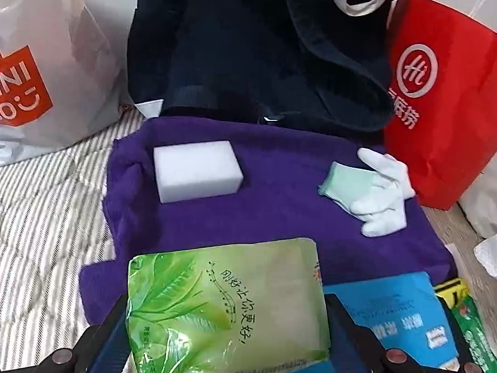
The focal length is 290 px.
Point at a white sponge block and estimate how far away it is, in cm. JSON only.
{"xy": [197, 172], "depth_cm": 27.2}
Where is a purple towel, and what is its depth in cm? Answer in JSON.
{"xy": [271, 220], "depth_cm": 29.0}
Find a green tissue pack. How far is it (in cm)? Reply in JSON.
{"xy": [223, 314], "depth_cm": 9.5}
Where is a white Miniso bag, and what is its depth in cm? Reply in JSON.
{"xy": [16, 49], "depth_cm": 17.3}
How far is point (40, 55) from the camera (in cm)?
19.7
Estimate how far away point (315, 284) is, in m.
0.102
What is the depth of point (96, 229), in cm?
25.9
